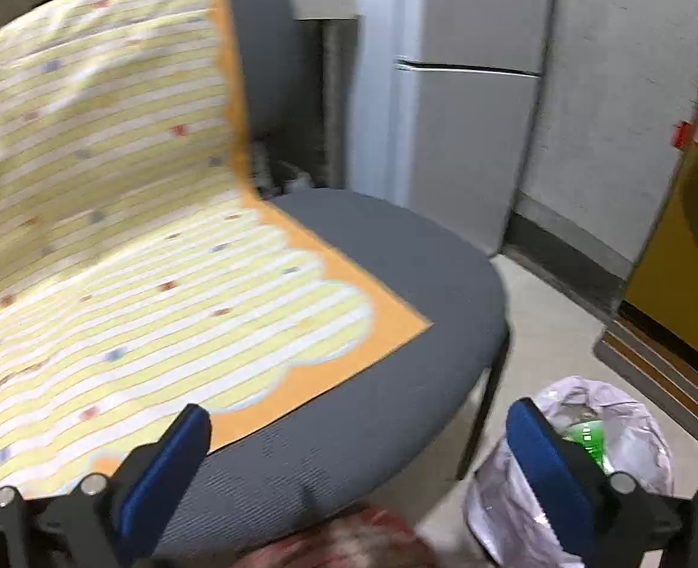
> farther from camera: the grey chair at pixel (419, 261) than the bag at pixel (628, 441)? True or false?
False.
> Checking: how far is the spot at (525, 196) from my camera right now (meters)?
Estimated at 1.065 m.
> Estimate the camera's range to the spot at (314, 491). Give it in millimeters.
195 mm.
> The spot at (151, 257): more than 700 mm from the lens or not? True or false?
False.
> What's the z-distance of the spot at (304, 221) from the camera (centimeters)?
41.7 cm, roughly.
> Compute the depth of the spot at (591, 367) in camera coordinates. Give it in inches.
Depth: 31.8 in.
